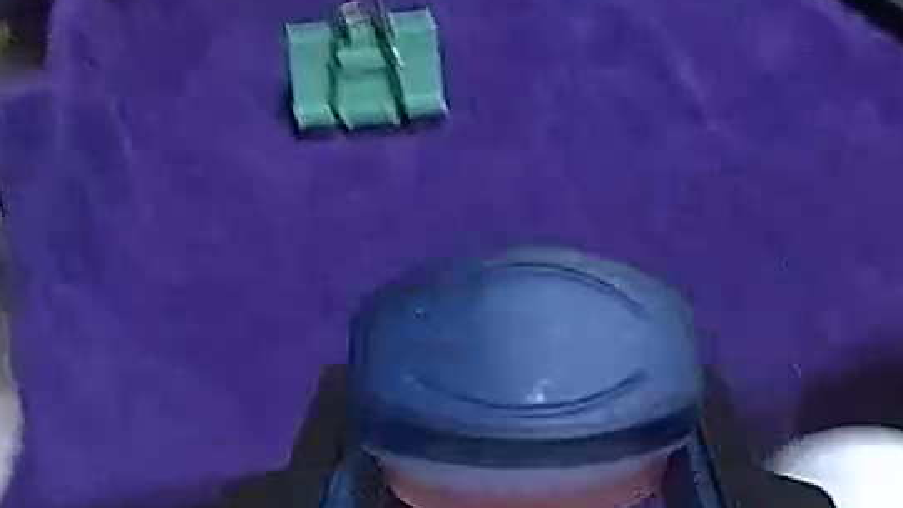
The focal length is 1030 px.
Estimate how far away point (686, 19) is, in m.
0.317
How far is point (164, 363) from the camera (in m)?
0.209
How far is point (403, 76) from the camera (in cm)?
28.1
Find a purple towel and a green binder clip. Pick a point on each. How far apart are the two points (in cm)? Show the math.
Purple towel: at (890, 238), depth ≈ 25.5 cm
Green binder clip: at (362, 64), depth ≈ 27.9 cm
Gap in the image plane ≈ 14.7 cm
Depth gap = 27.9 - 25.5 = 2.4 cm
Straight-line distance = √(gap in the image plane² + depth gap²) = √(14.7² + 2.4²) = 14.9 cm
